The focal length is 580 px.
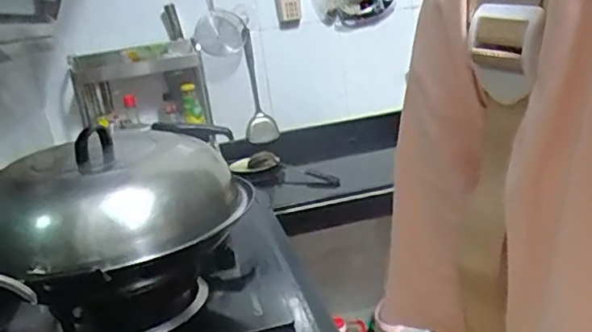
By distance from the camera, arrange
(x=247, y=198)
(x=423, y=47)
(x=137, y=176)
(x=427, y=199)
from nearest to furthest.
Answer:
(x=423, y=47)
(x=427, y=199)
(x=137, y=176)
(x=247, y=198)

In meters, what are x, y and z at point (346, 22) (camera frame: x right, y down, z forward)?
(0.143, -0.407, 1.649)

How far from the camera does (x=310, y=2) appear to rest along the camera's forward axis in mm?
1629

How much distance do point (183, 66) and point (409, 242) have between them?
1301 mm

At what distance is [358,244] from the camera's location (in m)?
2.02

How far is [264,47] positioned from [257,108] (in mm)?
175

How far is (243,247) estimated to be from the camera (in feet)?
4.59

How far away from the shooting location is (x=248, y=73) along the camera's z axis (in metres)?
1.65

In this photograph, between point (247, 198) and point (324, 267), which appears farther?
point (324, 267)

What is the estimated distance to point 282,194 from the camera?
1617 mm

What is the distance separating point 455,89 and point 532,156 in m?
0.06

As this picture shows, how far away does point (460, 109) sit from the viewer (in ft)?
0.91

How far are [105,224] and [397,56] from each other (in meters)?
1.27

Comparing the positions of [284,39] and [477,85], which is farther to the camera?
[284,39]

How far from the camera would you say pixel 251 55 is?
5.368 feet

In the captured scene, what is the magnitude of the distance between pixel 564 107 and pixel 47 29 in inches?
49.06

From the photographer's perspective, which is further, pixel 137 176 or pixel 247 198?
pixel 247 198

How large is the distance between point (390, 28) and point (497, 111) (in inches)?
61.84

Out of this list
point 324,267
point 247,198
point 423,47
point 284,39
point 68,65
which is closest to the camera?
point 423,47

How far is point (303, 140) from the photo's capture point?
171.2 cm

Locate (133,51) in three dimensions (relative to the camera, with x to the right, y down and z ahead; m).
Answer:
(-0.394, -0.277, 1.412)

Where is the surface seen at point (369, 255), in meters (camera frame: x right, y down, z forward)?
(0.256, 0.309, 2.021)

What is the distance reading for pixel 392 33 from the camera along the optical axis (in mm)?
1786
